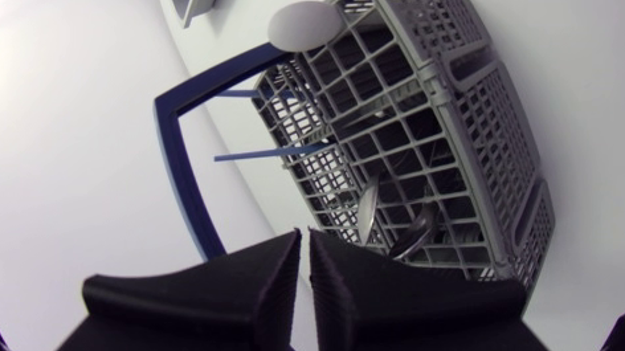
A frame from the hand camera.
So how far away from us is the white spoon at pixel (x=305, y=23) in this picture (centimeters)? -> Approximately 12.3 centimeters
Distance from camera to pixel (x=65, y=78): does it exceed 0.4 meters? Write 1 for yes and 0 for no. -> 1
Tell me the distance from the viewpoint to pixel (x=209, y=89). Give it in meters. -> Approximately 0.134 meters
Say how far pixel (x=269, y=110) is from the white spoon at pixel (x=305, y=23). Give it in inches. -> Approximately 3.8 inches
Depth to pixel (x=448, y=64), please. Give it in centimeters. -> Approximately 12.7 centimeters
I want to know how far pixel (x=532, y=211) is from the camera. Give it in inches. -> Approximately 6.1 inches
